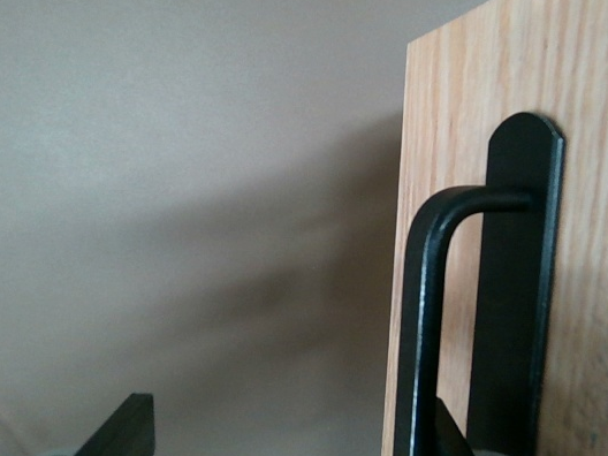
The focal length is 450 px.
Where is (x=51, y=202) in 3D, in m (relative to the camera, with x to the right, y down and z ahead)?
(-0.183, -0.019, 0.327)

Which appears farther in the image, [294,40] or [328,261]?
[328,261]

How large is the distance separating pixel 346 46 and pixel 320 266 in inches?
7.17

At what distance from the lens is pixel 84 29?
1.044 feet

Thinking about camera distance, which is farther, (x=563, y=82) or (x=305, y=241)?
(x=305, y=241)

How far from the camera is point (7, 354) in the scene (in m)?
0.33

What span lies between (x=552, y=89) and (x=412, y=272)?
66mm

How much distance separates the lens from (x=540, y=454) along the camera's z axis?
125 mm

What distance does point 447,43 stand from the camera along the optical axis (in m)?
0.17

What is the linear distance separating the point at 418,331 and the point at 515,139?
65mm

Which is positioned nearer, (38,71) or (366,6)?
(38,71)

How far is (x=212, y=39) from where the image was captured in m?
0.34

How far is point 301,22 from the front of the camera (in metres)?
0.35

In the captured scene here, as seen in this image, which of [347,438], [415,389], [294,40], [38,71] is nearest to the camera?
[415,389]

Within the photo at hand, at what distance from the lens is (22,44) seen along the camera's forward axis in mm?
311

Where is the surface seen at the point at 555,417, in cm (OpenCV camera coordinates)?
(7.0, 5.3, 12.0)

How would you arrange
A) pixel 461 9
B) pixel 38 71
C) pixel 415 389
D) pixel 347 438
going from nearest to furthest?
1. pixel 415 389
2. pixel 38 71
3. pixel 461 9
4. pixel 347 438

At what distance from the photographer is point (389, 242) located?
1.294 feet

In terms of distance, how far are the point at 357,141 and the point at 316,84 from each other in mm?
57

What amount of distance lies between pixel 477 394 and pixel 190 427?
0.29 metres

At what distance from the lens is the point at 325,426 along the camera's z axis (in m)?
0.40

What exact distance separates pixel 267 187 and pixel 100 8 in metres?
0.17

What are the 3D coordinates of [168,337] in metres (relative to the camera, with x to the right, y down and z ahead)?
(-0.109, 0.089, 0.359)
